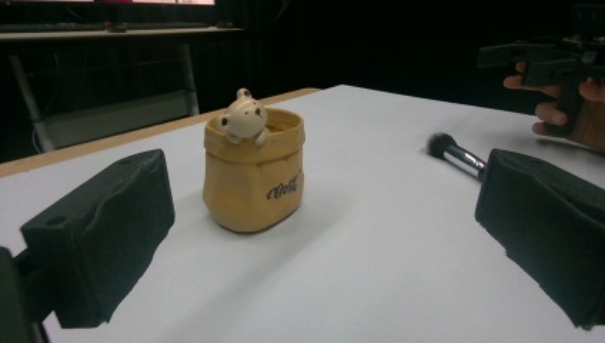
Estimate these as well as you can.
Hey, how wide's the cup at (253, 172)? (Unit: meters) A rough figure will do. about 0.07 meters
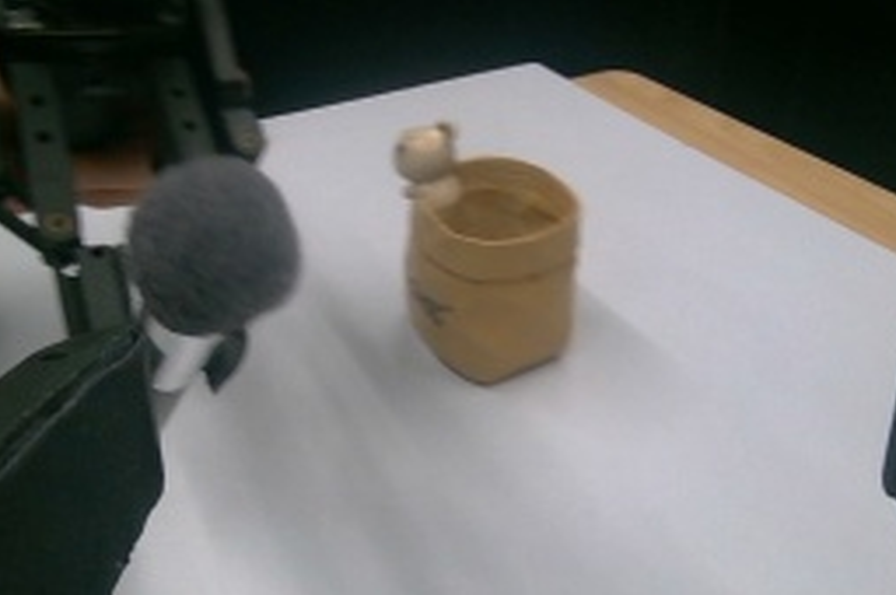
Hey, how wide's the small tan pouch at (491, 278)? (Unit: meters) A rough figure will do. about 0.08 meters
